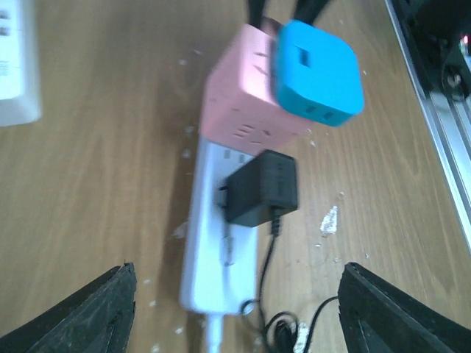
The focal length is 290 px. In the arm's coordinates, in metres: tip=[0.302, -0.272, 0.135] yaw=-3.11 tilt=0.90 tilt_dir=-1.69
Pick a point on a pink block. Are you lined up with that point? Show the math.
Pink block: at (243, 118)
Spot straight below the gripper: (210, 298)
Offset right in the image ≈ 0.013 m
Offset up in the image ≈ 0.103 m
Image right, in the arm's axes = (cos(yaw), sin(yaw)) = (cos(-3.11), sin(-3.11)) = (-1.000, -0.032)
Image up, in the arm's axes = (-sin(yaw), cos(yaw)) = (0.032, -1.000)
Move = offset right * image right + offset up * image up = 0.013 * (-1.000, -0.032) + 0.103 * (0.032, -1.000) = (-0.010, -0.103) m
Goal = tip + move = (0.302, -0.272) + (-0.010, -0.103) = (0.292, -0.375) m
Distance to move = sqrt((-0.010)^2 + (-0.103)^2) = 0.103 m
Lined up (within 0.02 m)? 0.103 >= 0.02, so no
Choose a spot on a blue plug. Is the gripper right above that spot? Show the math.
Blue plug: at (318, 82)
Spot straight below the gripper: (210, 298)
Offset right in the image ≈ 0.053 m
Offset up in the image ≈ 0.112 m
Image right, in the arm's axes = (cos(yaw), sin(yaw)) = (cos(-3.11), sin(-3.11)) = (-1.000, -0.032)
Image up, in the arm's axes = (-sin(yaw), cos(yaw)) = (0.032, -1.000)
Move = offset right * image right + offset up * image up = 0.053 * (-1.000, -0.032) + 0.112 * (0.032, -1.000) = (-0.049, -0.114) m
Goal = tip + move = (0.302, -0.272) + (-0.049, -0.114) = (0.253, -0.386) m
Distance to move = sqrt((-0.049)^2 + (-0.114)^2) = 0.124 m
Lined up (within 0.02 m)? 0.124 >= 0.02, so no
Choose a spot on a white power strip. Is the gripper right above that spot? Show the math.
White power strip: at (219, 261)
Spot straight below the gripper: (210, 298)
Offset right in the image ≈ 0.005 m
Offset up in the image ≈ 0.022 m
Image right, in the arm's axes = (cos(yaw), sin(yaw)) = (cos(-3.11), sin(-3.11)) = (-1.000, -0.032)
Image up, in the arm's axes = (-sin(yaw), cos(yaw)) = (0.032, -1.000)
Move = offset right * image right + offset up * image up = 0.005 * (-1.000, -0.032) + 0.022 * (0.032, -1.000) = (-0.004, -0.022) m
Goal = tip + move = (0.302, -0.272) + (-0.004, -0.022) = (0.298, -0.294) m
Distance to move = sqrt((-0.004)^2 + (-0.022)^2) = 0.022 m
Lined up (within 0.02 m)? 0.022 >= 0.02, so no
